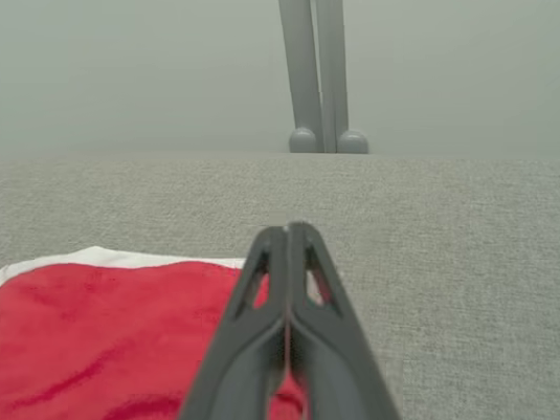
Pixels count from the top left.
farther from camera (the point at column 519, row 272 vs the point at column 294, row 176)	point at column 294, row 176
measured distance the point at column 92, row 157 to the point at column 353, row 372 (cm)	40.4
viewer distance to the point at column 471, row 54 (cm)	59.2
